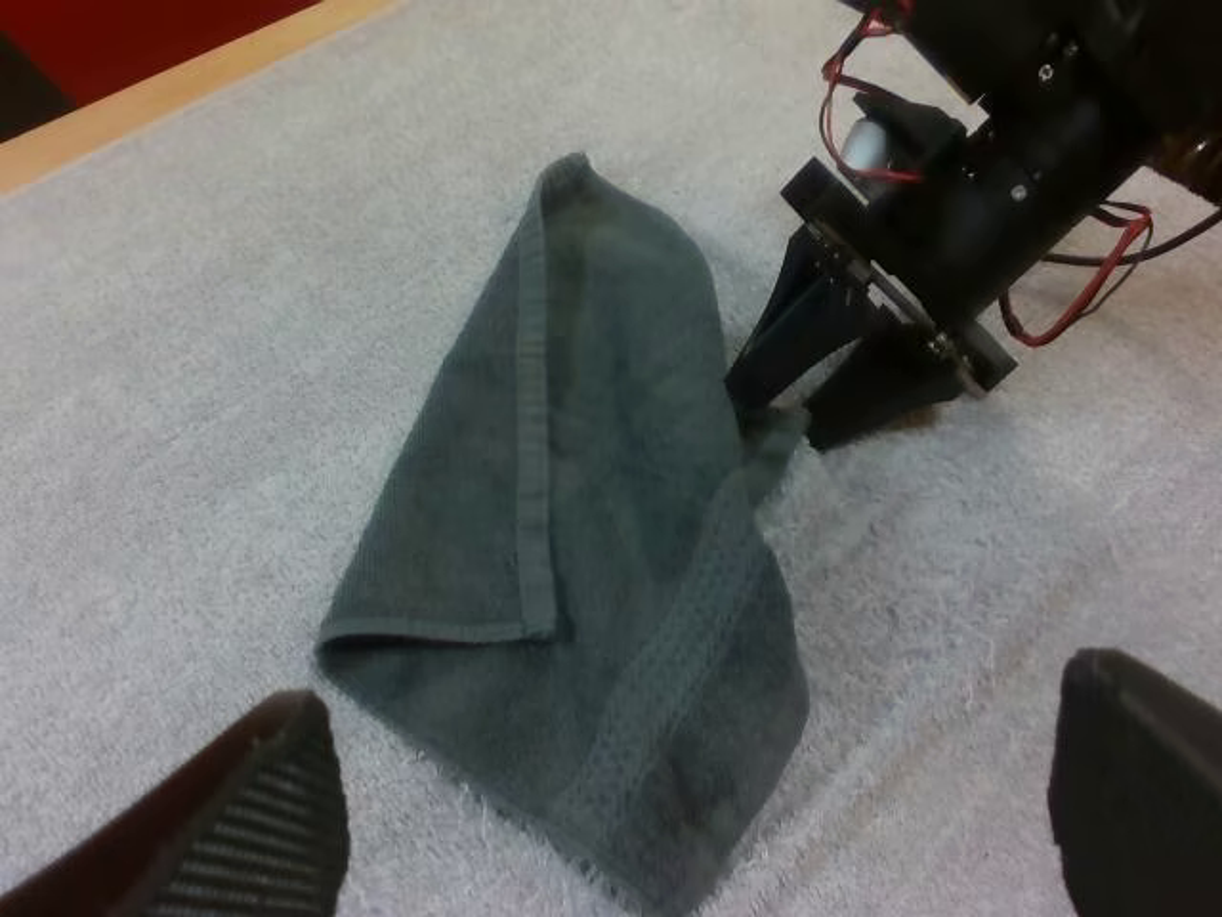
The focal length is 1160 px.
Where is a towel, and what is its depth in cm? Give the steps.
Position in the image: (562, 612)
Edges: (415, 430), (791, 626)
Size in pixels = sqrt((791 - 415)^2 + (626 - 430)^2) = 424 px
True size ≈ 18.1 cm
Depth = focal length * true size / size in pixels = 1160 * 18.1 / 424 = 49.5 cm
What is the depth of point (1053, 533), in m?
0.490
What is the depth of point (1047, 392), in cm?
54.1
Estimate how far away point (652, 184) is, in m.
0.621
